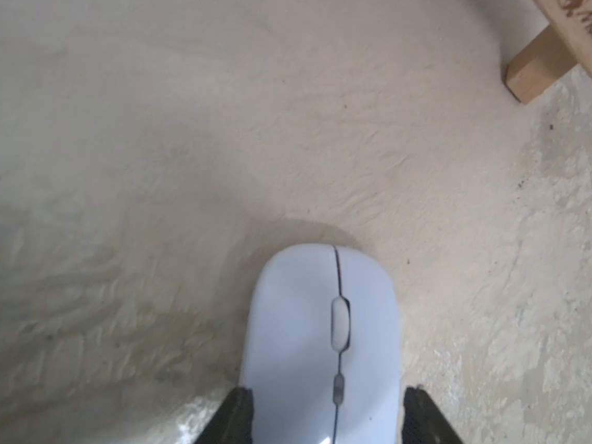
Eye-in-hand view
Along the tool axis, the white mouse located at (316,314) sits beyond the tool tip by 2.5 cm.
